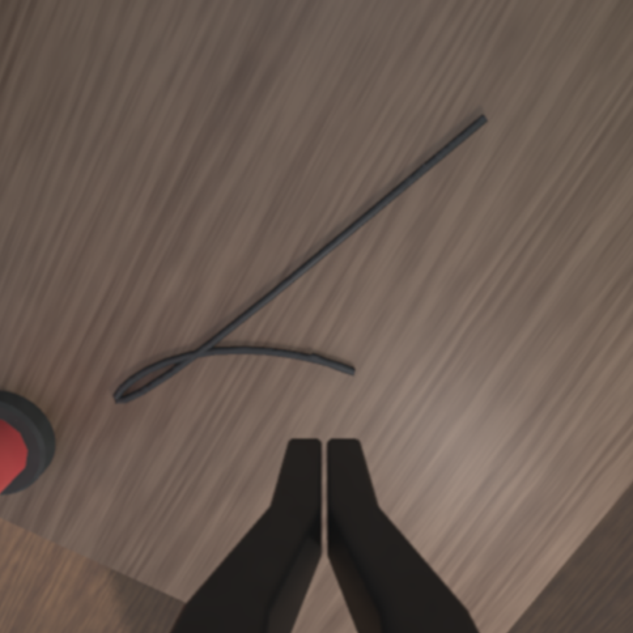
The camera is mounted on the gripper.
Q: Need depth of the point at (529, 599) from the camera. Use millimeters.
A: 489
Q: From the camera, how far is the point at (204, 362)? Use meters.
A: 0.424
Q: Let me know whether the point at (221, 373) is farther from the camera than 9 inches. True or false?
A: True
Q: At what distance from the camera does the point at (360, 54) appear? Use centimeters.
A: 35.7
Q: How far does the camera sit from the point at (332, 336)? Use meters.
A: 0.417
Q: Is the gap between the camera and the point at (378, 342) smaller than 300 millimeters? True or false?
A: False
